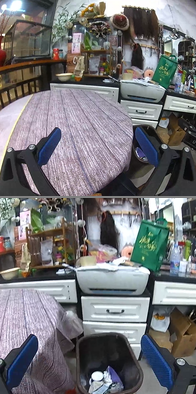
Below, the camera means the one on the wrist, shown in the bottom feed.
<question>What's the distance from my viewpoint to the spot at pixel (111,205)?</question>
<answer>895 millimeters</answer>
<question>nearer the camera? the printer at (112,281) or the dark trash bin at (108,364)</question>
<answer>The dark trash bin</answer>
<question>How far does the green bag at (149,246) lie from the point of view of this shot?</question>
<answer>709 millimeters</answer>
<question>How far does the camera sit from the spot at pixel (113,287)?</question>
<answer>717 millimeters</answer>
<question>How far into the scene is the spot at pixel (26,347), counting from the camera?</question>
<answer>84 millimeters</answer>
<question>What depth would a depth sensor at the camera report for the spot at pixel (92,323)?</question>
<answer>840 millimeters</answer>
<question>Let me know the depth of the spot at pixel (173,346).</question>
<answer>933 millimeters</answer>
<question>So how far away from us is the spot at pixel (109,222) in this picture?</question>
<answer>898 millimeters</answer>
